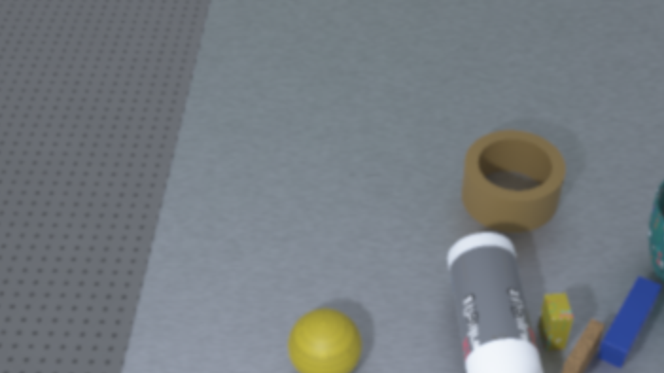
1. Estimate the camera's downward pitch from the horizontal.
46 degrees.
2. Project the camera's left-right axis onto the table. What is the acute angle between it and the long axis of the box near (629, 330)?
57 degrees.
